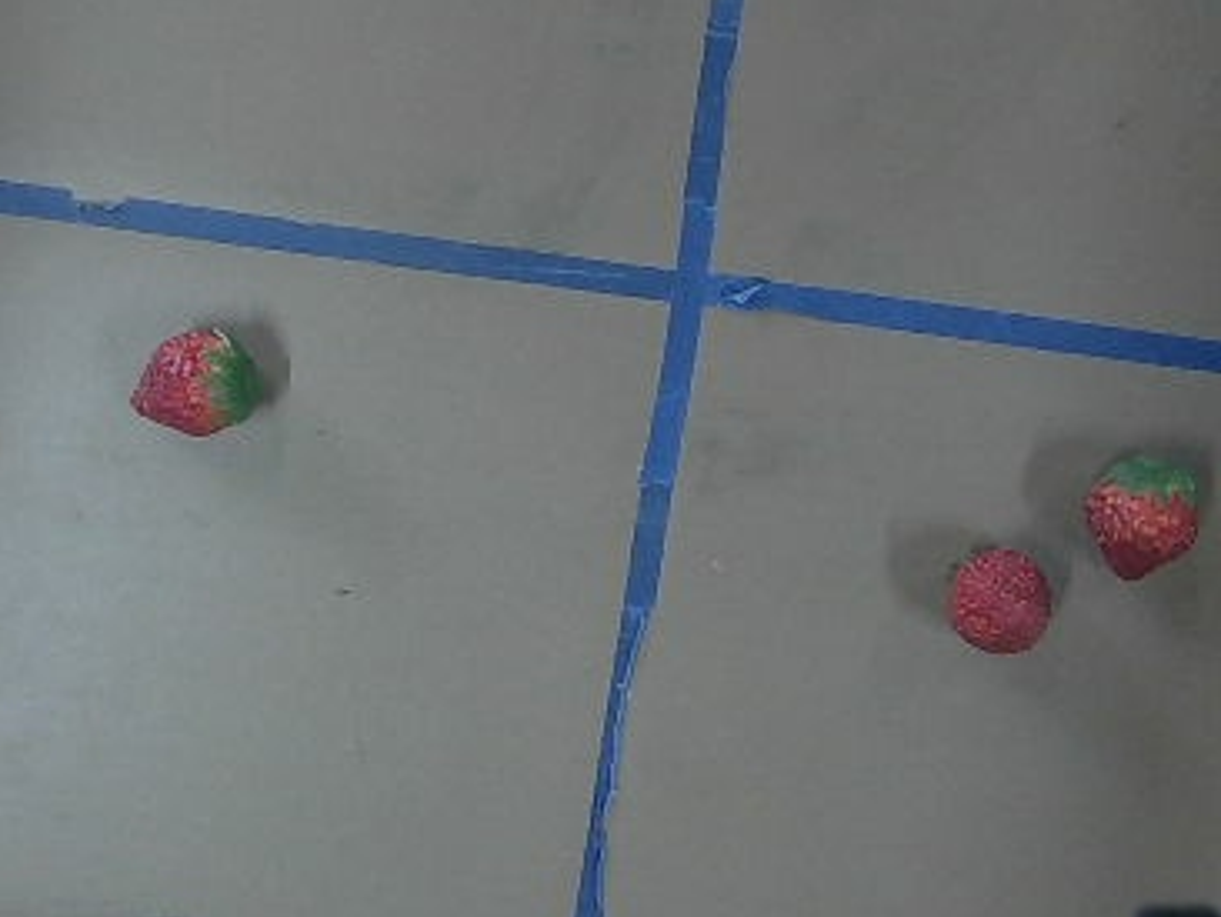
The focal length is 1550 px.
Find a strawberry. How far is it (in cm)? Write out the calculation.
Pixel: (1142, 505)
Endpoints: (1094, 539), (1196, 483)
Apparent size = sqrt((1196 - 1094)**2 + (539 - 483)**2) = 116 px
Physical size ~ 3.4 cm
Distance = focal length * physical size / apparent size = 1550 * 3.4 / 116 = 45.4 cm
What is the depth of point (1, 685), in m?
0.485
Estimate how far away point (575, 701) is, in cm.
48.8
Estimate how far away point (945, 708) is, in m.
0.491
